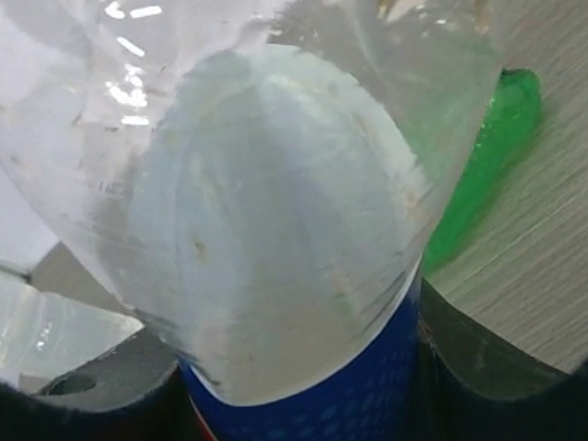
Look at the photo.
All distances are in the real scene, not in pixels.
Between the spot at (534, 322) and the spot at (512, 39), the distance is 18.2 cm.
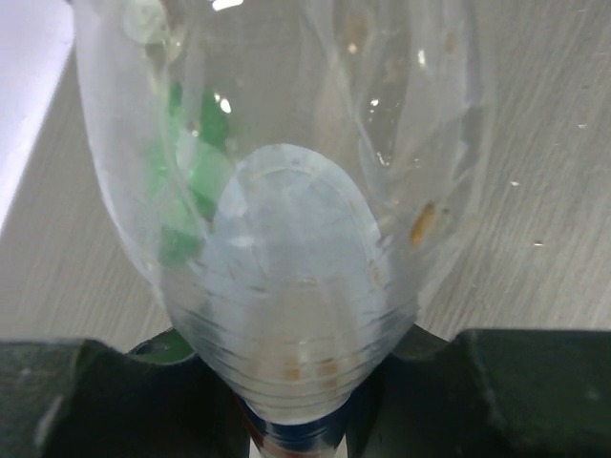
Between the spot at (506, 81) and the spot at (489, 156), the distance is 5.3 cm.
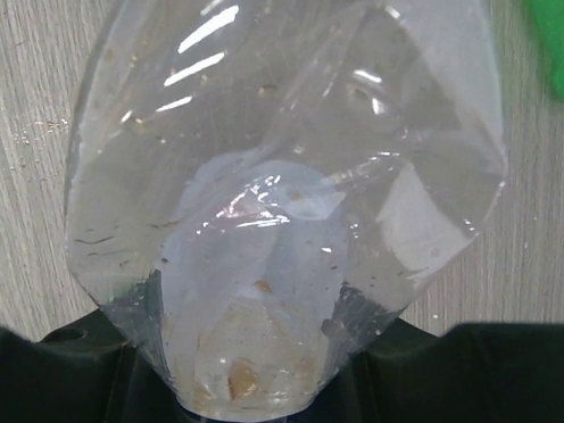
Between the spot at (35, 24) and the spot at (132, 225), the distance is 11.7 cm.
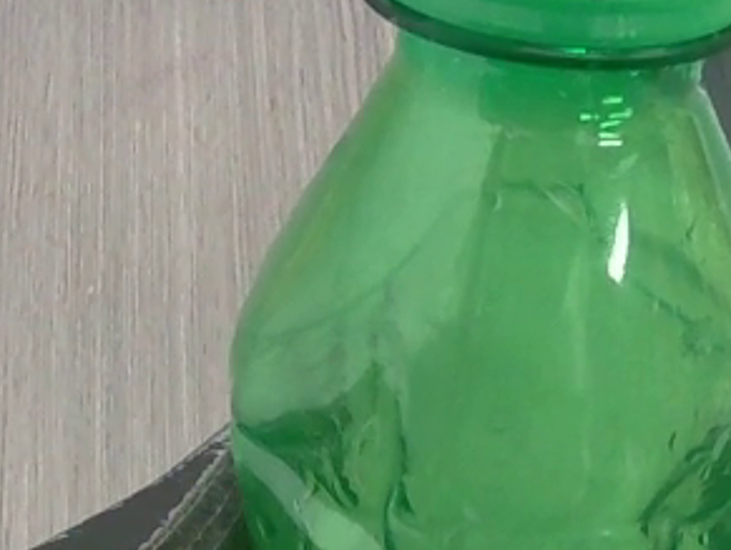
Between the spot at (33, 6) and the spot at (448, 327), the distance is 40.3 cm.
